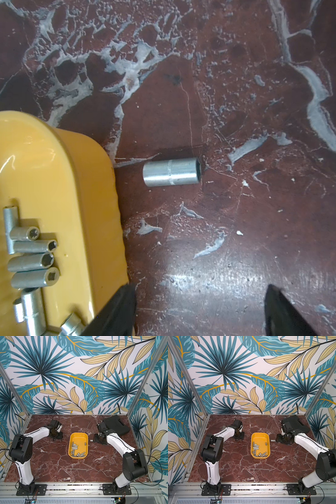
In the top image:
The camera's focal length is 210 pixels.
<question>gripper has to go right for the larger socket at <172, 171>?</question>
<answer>No</answer>
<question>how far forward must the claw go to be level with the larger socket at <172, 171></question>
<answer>The larger socket at <172, 171>: 90 mm.</answer>
